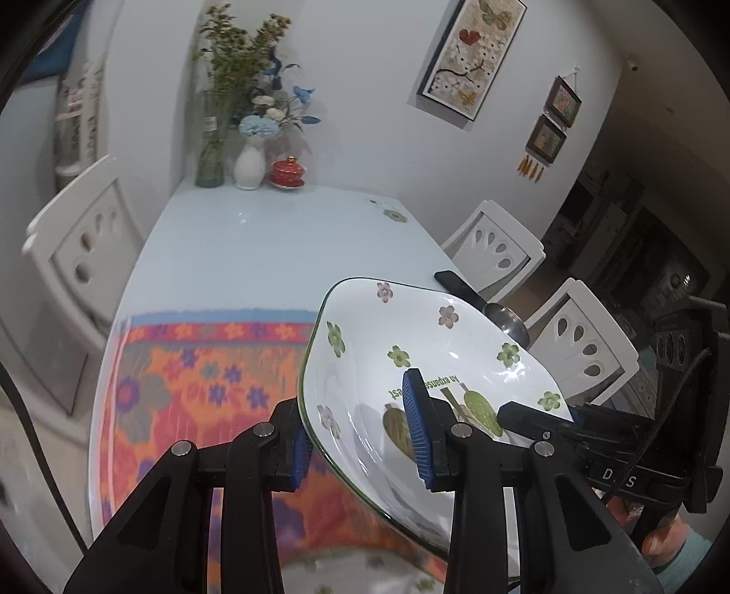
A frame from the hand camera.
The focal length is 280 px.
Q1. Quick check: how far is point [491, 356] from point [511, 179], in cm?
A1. 127.3 cm

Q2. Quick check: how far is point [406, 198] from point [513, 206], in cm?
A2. 63.8 cm

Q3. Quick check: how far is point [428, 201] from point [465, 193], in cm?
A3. 18.6 cm

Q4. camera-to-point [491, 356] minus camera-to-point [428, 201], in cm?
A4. -88.6 cm

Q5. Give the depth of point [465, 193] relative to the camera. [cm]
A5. 109.5 cm

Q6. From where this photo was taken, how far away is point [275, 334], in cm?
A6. 38.2 cm

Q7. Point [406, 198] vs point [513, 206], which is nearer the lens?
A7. point [406, 198]

